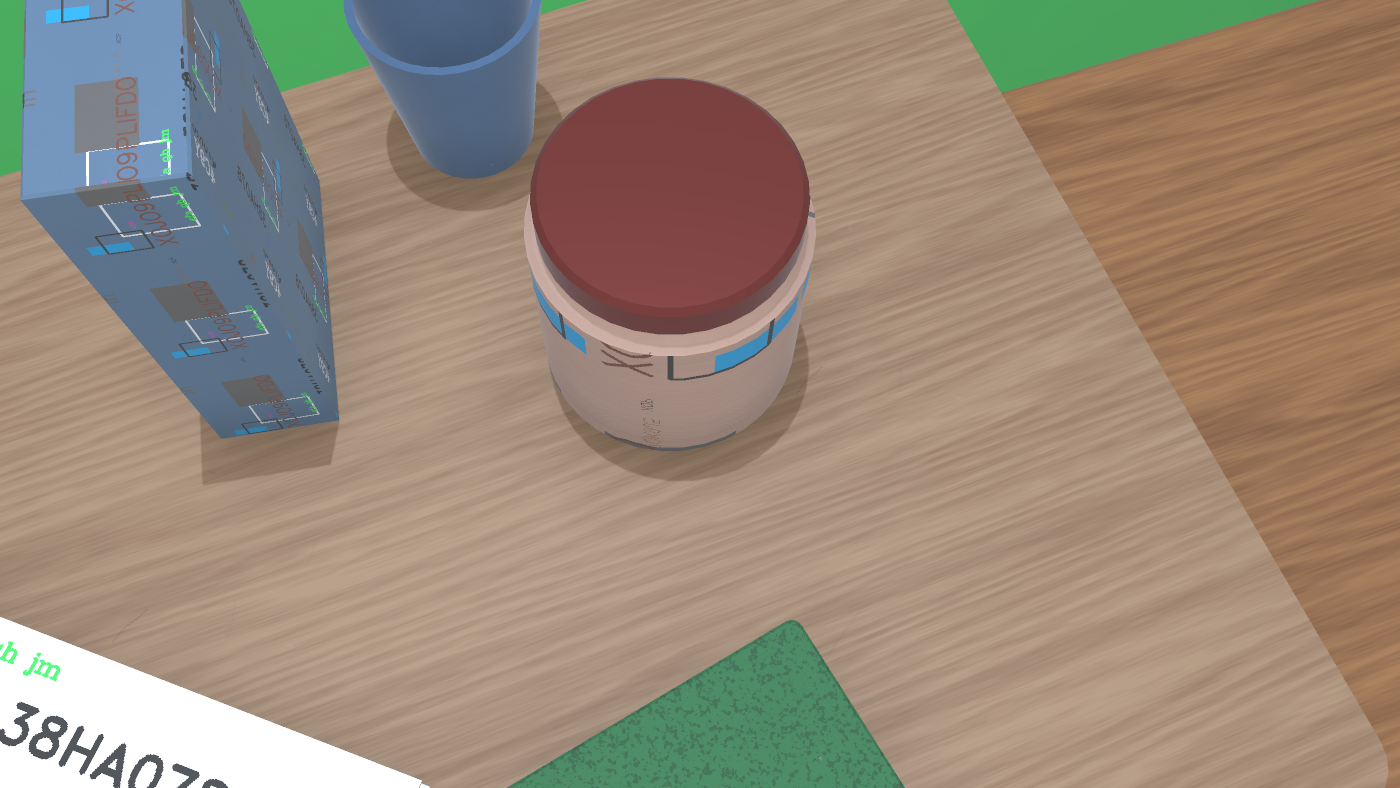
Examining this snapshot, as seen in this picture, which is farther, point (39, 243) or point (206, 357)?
point (39, 243)

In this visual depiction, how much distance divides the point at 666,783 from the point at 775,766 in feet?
0.10

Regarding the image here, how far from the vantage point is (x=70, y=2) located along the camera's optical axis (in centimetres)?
33.9

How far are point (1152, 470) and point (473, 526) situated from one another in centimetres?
23.5

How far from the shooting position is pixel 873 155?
1.676ft

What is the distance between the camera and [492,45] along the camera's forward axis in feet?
1.64

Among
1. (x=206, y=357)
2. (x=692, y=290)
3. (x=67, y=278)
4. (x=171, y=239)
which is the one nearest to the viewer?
(x=171, y=239)

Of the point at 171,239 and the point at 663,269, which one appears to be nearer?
the point at 171,239

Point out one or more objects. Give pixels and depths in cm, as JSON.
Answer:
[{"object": "box", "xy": [184, 199], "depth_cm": 32.8}]

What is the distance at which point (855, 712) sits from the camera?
390 mm

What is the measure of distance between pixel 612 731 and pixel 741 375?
11.3 cm

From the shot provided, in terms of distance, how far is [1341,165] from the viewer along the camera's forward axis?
1.690 ft

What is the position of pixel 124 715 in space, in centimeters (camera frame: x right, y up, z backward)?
(-17.6, -9.8, -40.6)

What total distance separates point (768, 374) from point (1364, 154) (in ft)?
0.88

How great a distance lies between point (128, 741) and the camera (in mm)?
403

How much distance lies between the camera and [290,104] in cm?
51.5

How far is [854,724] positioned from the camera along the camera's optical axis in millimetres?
388

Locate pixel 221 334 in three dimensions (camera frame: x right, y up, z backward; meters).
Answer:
(-0.141, 0.018, -0.392)
